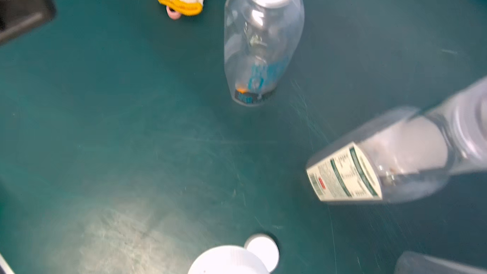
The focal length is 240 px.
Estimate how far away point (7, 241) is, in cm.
28.5
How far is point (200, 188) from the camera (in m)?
0.299
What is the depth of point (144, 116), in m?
0.312
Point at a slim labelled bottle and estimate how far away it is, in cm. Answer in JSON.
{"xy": [264, 4], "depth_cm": 18.4}
